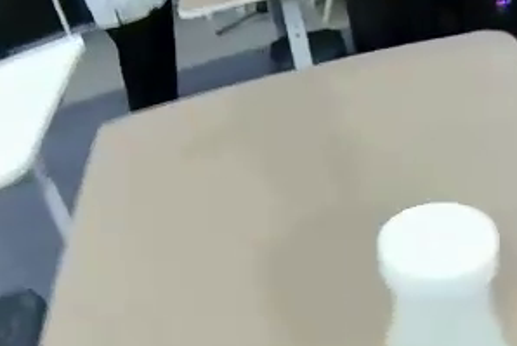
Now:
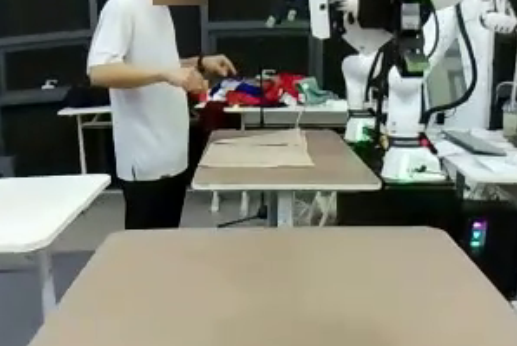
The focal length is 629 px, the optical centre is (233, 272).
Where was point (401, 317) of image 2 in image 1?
[507, 197]
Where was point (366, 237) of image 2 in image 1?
[418, 62]
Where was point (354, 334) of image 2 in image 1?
hidden
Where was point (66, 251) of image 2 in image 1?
[66, 102]
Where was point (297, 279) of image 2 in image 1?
[353, 152]
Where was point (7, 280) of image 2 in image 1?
hidden
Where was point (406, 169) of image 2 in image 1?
out of view
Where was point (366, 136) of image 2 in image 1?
out of view
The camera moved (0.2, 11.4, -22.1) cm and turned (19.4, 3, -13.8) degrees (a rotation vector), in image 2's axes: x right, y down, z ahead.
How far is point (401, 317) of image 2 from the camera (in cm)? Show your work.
In image 1: (507, 197)
Lens distortion: too large to triangulate
Depth by eye: about 74.2 cm
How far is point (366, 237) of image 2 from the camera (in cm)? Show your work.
In image 1: (418, 62)
Lens distortion: too large to triangulate
Depth by eye: about 103.6 cm
